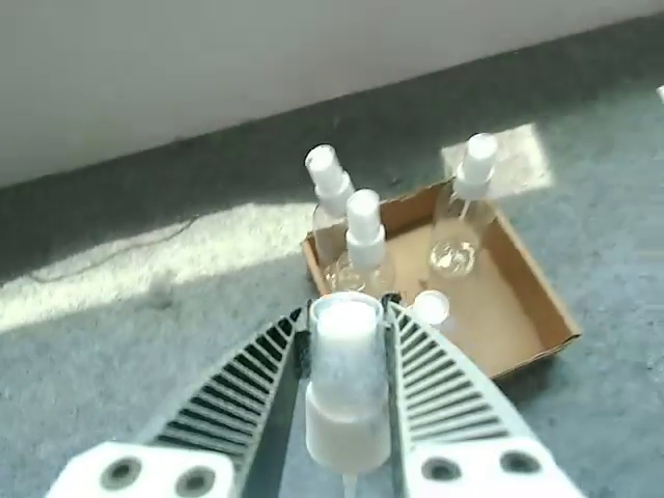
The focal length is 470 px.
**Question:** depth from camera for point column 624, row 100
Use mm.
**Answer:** The depth is 468 millimeters.

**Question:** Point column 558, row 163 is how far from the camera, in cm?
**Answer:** Roughly 43.8 centimeters from the viewpoint.

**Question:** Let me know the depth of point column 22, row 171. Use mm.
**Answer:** It's roughly 471 millimeters from the lens.

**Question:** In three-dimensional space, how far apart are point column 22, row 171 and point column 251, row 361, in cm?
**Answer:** My estimate is 47.7 centimeters.

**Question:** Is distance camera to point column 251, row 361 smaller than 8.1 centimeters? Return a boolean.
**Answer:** false

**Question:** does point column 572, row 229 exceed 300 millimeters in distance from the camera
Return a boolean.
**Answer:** true

